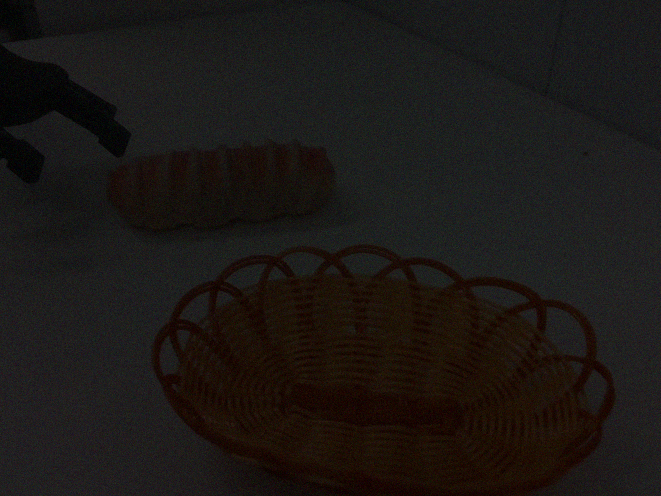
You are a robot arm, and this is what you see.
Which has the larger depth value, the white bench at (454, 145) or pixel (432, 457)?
The white bench at (454, 145) is the farther one.
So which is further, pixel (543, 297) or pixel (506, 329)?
I think pixel (543, 297).
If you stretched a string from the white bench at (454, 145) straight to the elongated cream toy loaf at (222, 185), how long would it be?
I get 21.1 centimeters.
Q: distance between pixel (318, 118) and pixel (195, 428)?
Approximately 38.4 centimeters.
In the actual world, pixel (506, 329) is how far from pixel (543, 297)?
Roughly 8.9 centimeters in a straight line.
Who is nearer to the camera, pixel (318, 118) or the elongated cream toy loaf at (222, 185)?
The elongated cream toy loaf at (222, 185), by the look of it.
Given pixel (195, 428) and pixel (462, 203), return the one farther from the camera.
Pixel (462, 203), it's more distant.
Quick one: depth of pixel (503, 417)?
24.6 centimeters or so.
